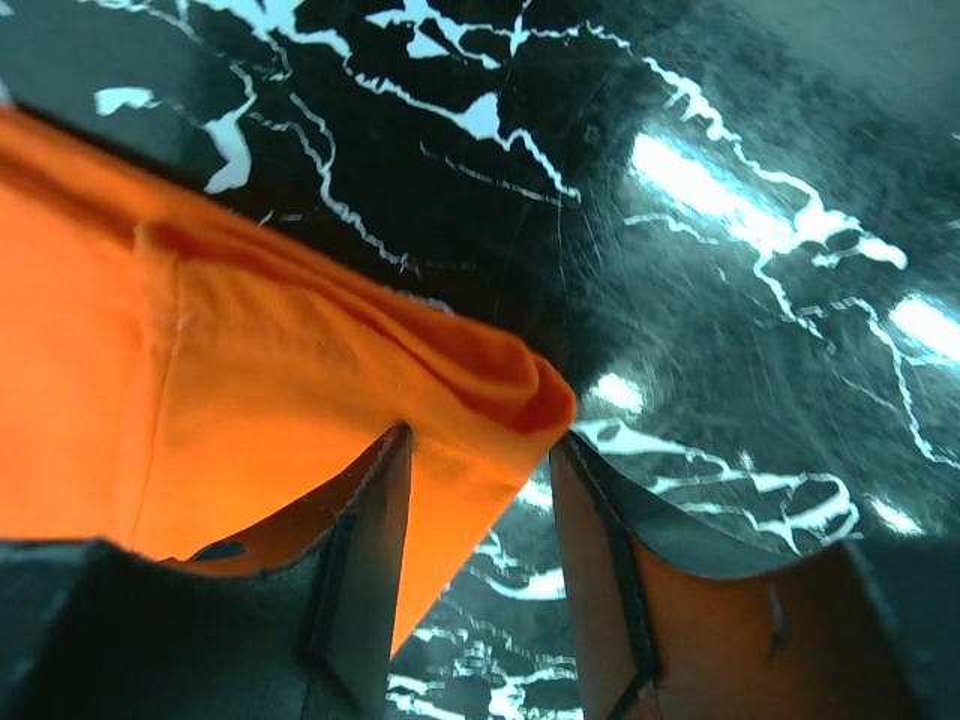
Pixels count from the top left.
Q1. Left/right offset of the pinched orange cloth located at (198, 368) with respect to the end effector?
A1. Left: 6.5 cm

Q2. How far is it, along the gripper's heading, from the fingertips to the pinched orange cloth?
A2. 0.6 cm

